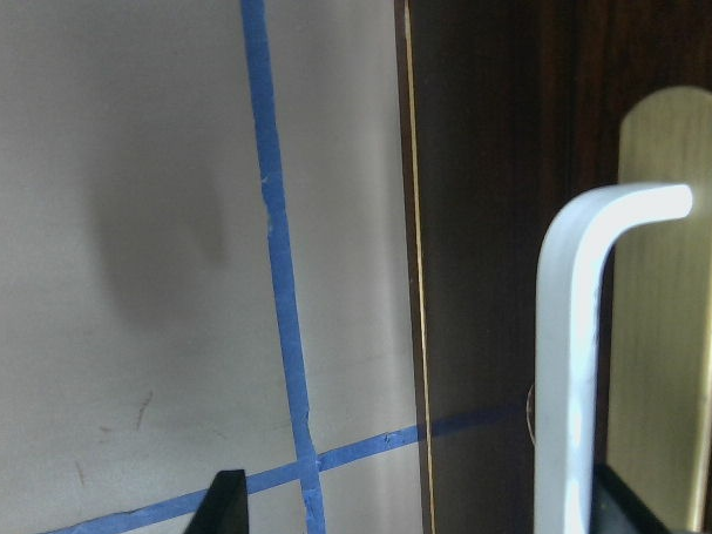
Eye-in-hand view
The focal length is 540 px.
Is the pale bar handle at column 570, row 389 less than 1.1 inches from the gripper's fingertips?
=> Nope
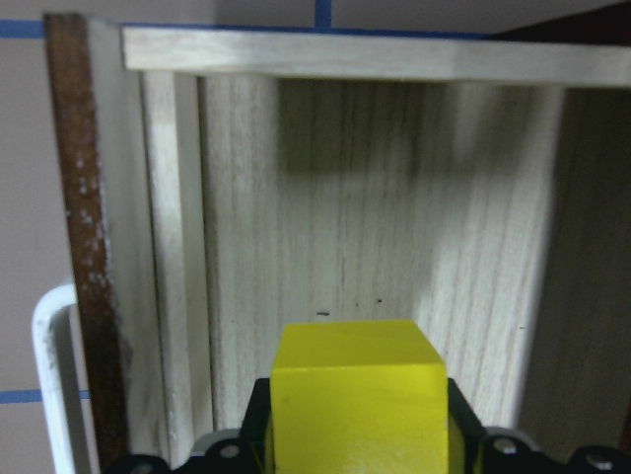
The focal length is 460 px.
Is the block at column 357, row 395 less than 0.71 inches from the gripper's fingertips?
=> Nope
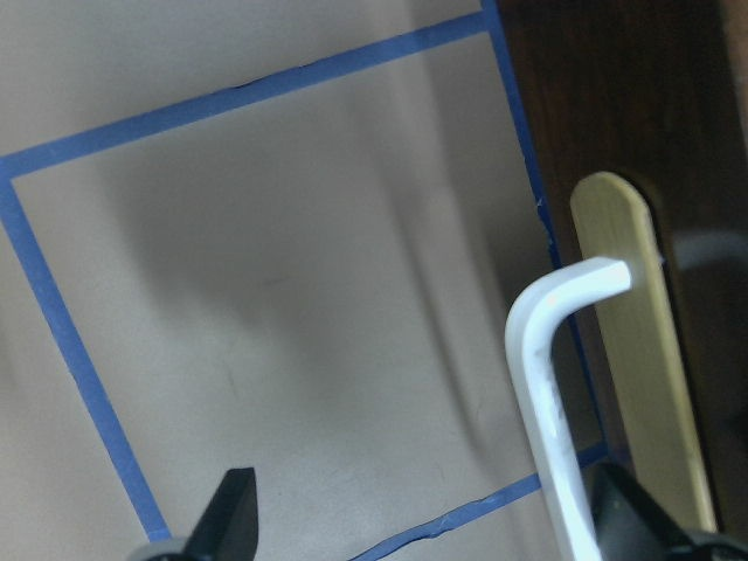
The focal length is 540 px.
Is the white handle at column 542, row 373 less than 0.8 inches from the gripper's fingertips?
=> Nope
